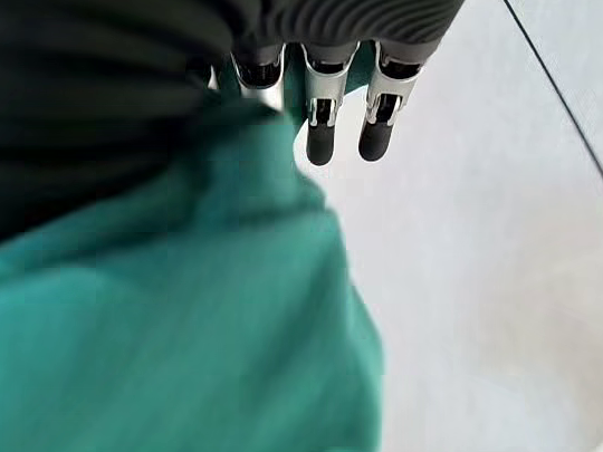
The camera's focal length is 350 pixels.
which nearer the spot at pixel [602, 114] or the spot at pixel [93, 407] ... the spot at pixel [93, 407]
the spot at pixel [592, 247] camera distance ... 58.3 centimeters
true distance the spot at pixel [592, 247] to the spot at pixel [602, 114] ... 21.0 centimeters
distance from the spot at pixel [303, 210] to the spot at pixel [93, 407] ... 6.1 centimeters
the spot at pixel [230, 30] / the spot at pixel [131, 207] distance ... 3.6 centimeters
